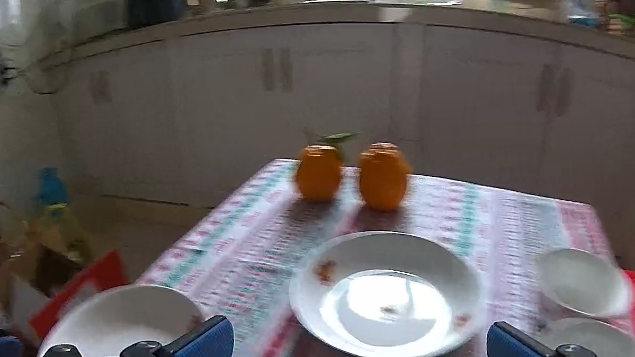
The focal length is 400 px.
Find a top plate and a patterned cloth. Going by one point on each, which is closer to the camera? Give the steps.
Top plate: pixel (373, 294), depth ≈ 40.5 cm
Patterned cloth: pixel (235, 263), depth ≈ 44.8 cm
Depths: 40.5 < 44.8
Closer to the camera: top plate
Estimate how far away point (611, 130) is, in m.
0.973
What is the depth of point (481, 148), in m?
1.119
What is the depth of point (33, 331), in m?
0.602
